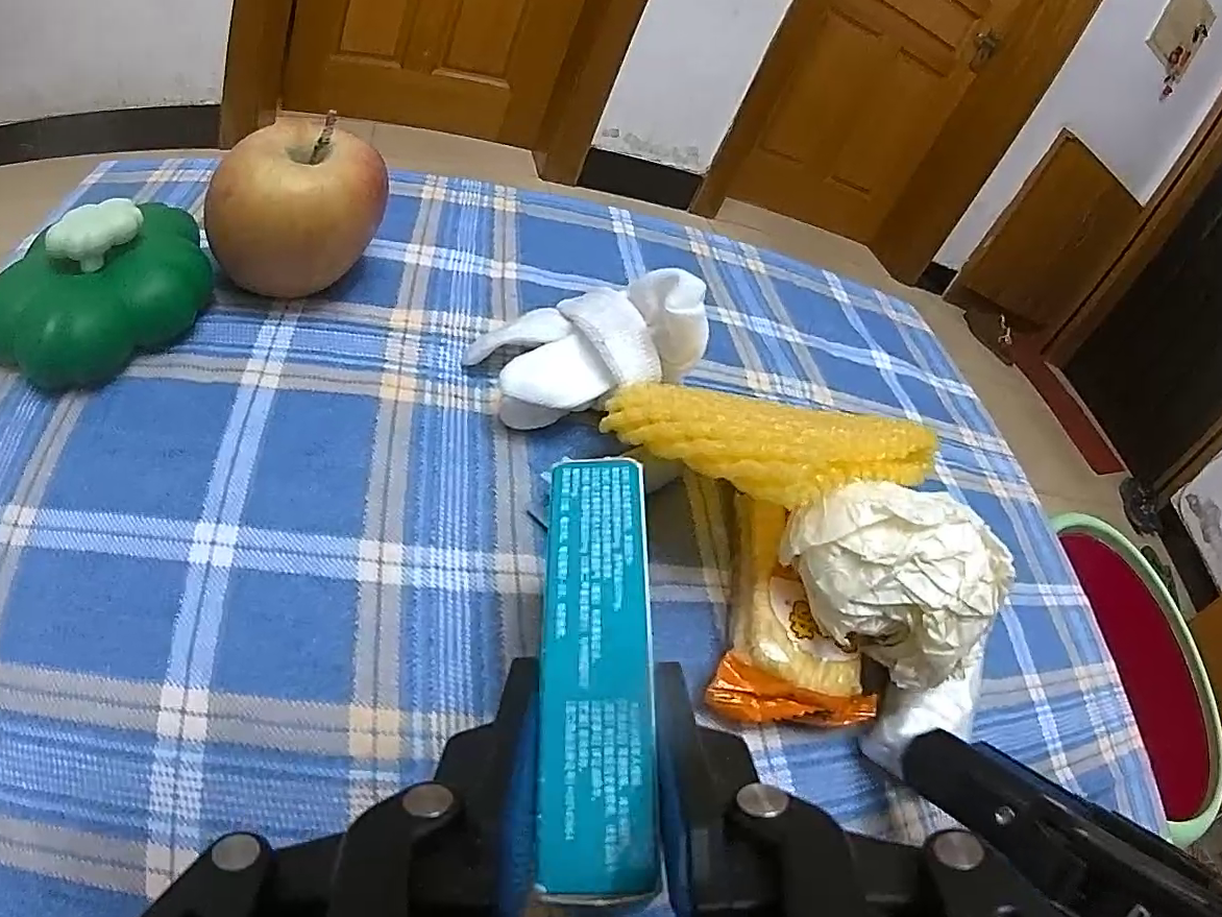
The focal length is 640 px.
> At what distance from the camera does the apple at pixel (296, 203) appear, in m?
0.175 meters.
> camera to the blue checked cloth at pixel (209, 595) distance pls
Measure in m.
0.139 meters.
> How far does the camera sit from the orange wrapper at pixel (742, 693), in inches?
6.3 inches.
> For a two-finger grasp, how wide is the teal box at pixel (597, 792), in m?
0.018 meters.
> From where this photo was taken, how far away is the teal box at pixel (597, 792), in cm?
9.1 centimeters.
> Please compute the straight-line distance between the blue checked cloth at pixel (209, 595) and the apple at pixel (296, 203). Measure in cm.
12.7 centimeters.
